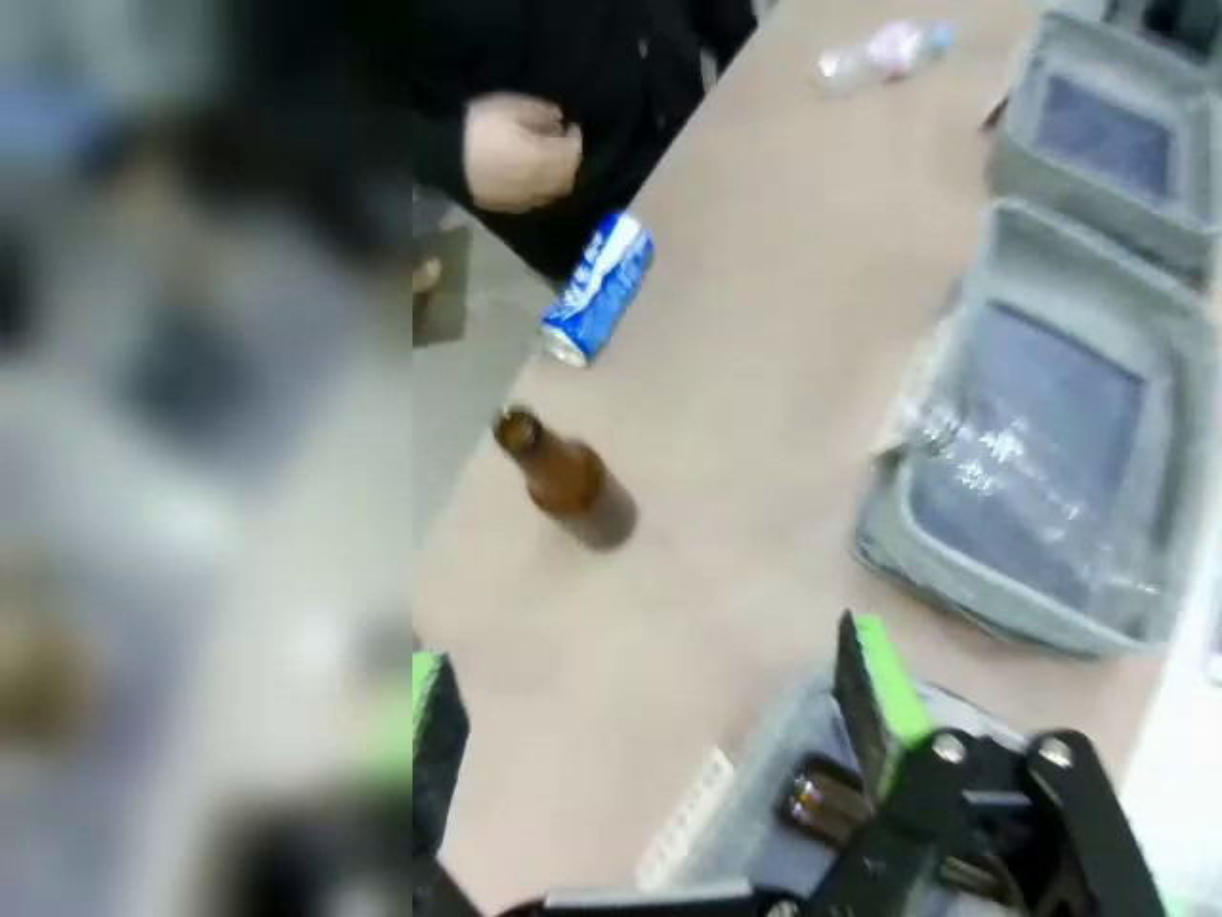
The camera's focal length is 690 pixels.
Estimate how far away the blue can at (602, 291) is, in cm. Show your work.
True span ≈ 5.3 cm
Opposite edges: (574, 274), (626, 306)
Apparent span = √((626 − 574)² + (306 − 274)²) = 61 px
Depth = focal length × true span / apparent span = 690 × 5.3 / 61 = 60.0 cm
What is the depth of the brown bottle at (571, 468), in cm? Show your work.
True span ≈ 4.9 cm
Opposite edges: (536, 504), (591, 448)
Apparent span = √((591 − 536)² + (504 − 448)²) = 78 px
Depth = focal length × true span / apparent span = 690 × 4.9 / 78 = 43.3 cm
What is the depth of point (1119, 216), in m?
0.45
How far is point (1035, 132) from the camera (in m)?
0.55
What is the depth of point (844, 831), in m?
0.38
